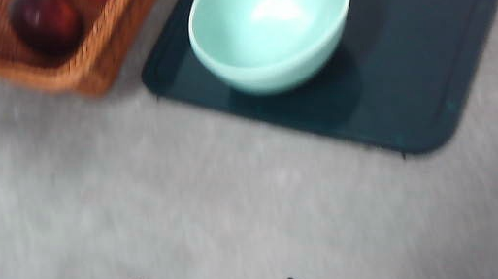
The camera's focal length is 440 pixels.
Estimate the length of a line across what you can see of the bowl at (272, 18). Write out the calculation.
Real size ≈ 11.5 cm
Edge pixels: (188, 26), (344, 26)
Apparent size = 344 - 188 = 156 px
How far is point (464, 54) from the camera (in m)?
0.312
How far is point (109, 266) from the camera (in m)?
0.355
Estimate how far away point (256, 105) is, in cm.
36.1
